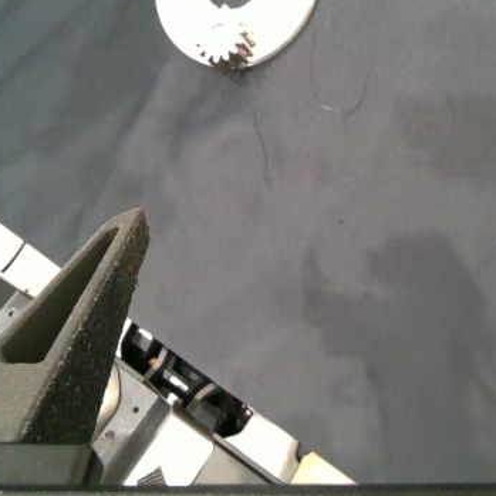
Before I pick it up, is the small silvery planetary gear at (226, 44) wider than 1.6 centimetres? yes
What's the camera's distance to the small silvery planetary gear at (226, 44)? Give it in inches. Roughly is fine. roughly 14 inches
